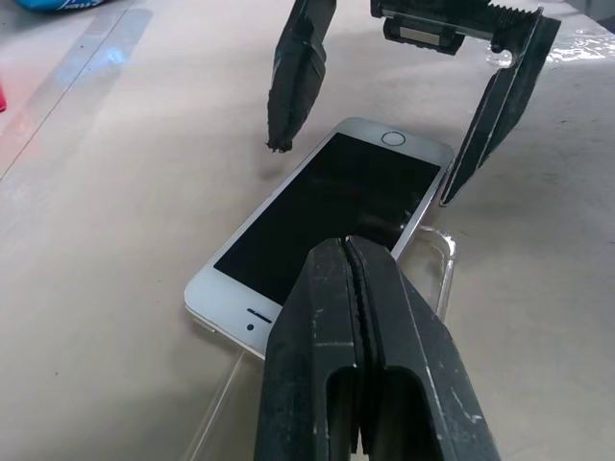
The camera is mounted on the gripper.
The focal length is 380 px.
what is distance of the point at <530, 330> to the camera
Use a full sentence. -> Seen from the camera, the point at <530, 330> lies at a depth of 116 mm.
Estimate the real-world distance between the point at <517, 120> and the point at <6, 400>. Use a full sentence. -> In the real scene, the point at <517, 120> and the point at <6, 400> are separated by 185 mm, point to point.
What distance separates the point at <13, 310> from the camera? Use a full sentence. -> By my estimate, the point at <13, 310> is 131 mm from the camera.
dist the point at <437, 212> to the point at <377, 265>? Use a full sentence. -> The segment joining the point at <437, 212> and the point at <377, 265> has a length of 89 mm.
